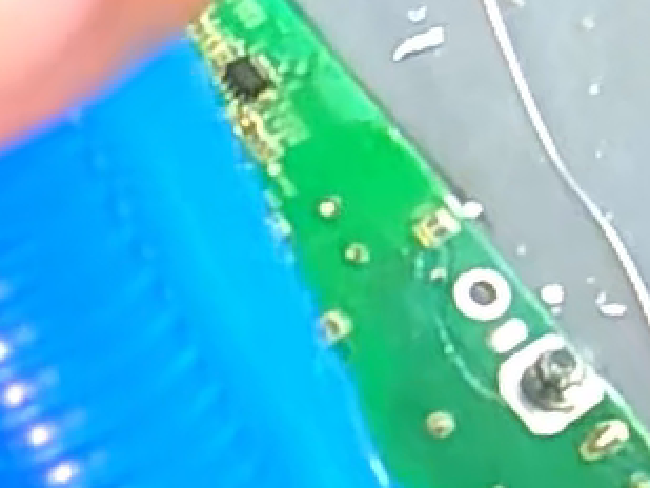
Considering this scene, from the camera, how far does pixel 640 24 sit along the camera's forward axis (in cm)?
22.3

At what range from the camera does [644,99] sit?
21.6cm

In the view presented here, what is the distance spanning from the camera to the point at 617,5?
22.5 centimetres

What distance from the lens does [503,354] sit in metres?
0.160

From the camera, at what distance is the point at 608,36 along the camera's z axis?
22.1 centimetres

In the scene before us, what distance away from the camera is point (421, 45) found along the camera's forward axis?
21.7cm

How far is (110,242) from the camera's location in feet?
0.202

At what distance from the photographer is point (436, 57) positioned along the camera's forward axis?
0.216 metres

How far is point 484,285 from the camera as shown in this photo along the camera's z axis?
16.2 centimetres
